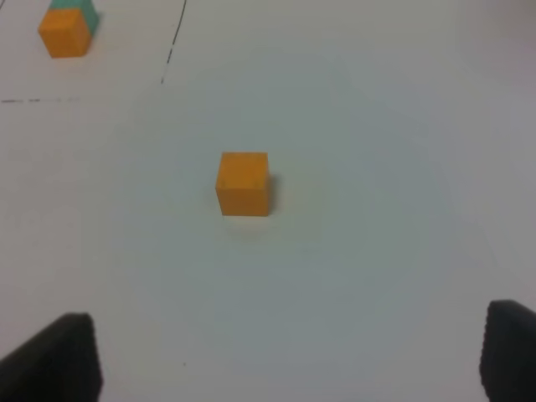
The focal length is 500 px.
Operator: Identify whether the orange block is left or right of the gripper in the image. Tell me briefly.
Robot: Should be left.
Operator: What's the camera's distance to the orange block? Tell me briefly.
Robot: Maybe 16.1 inches.
